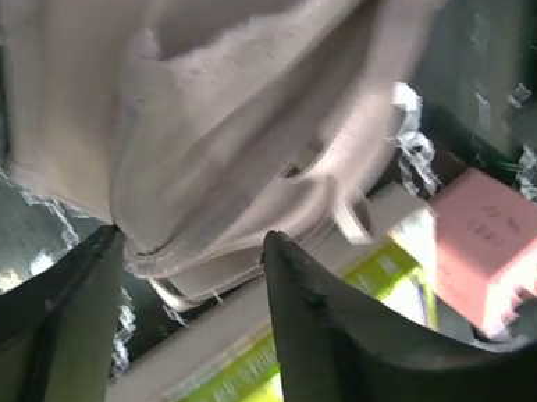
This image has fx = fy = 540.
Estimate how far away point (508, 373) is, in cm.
3.9
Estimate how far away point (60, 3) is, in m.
0.16
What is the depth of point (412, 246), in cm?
28.4
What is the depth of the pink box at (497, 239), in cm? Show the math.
Actual span ~ 7.6 cm
Edge pixels: (456, 309), (523, 197)
Span in the image = sqrt((523 - 456)**2 + (309 - 197)**2) = 131 px
Depth = focal length * actual span / span in the image = 540 * 7.6 / 131 = 31.3 cm
